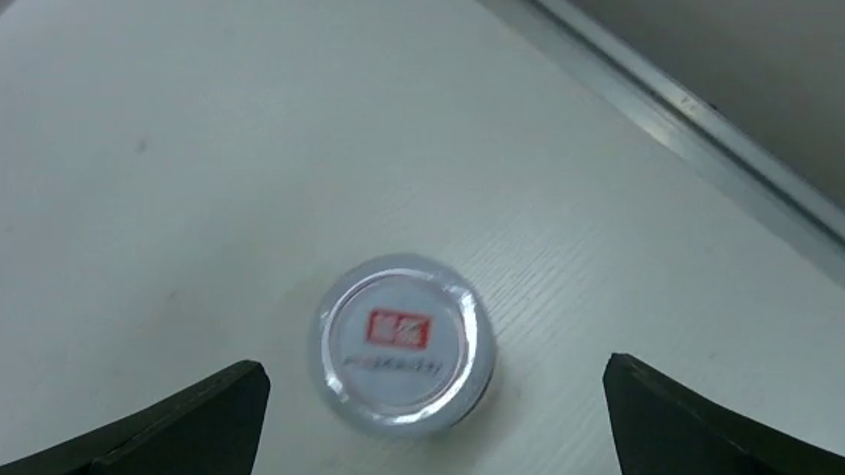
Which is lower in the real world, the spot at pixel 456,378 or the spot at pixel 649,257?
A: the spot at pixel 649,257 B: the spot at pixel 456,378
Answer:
A
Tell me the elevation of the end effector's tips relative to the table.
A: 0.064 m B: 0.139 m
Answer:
B
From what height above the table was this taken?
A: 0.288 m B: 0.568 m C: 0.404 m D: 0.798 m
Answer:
A
